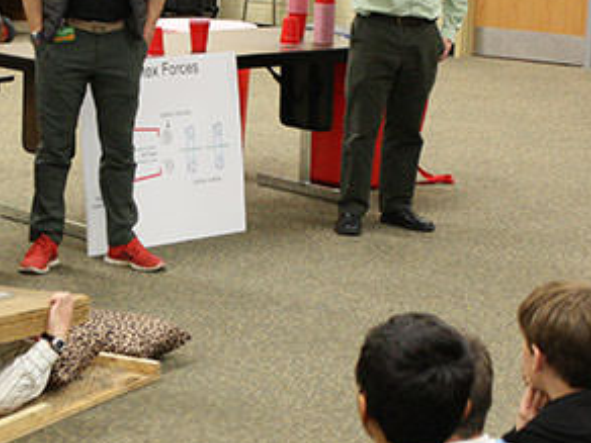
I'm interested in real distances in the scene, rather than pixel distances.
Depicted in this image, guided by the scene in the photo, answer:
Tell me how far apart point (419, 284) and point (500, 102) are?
4.18 m

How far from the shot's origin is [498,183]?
26.0 ft

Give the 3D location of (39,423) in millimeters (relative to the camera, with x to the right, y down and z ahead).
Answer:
(-675, 533, 4522)

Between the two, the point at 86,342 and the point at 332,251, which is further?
the point at 332,251

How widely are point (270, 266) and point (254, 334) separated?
895 millimetres

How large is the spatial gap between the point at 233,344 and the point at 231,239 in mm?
1403

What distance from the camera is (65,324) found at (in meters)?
4.46

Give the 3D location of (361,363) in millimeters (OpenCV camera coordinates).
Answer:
(87, 188, 2283)

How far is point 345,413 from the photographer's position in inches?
187

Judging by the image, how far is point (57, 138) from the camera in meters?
6.00

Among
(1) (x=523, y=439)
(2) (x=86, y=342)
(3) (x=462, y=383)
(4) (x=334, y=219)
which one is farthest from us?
(4) (x=334, y=219)

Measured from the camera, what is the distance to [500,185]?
7873 millimetres

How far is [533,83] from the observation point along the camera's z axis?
35.6ft

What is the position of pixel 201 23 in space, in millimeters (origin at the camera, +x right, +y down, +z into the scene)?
(-392, -826, 7124)

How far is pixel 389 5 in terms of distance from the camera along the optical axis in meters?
6.63

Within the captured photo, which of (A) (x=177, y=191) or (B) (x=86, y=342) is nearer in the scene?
(B) (x=86, y=342)

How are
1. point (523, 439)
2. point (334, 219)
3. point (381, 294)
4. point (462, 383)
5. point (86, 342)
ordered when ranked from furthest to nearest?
point (334, 219) → point (381, 294) → point (86, 342) → point (523, 439) → point (462, 383)

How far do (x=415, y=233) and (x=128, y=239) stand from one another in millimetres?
1309

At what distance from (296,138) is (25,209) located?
85.1 inches

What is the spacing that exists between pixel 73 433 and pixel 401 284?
6.28ft

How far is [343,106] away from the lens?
297 inches

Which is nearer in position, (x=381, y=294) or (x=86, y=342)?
(x=86, y=342)

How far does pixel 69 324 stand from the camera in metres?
4.48
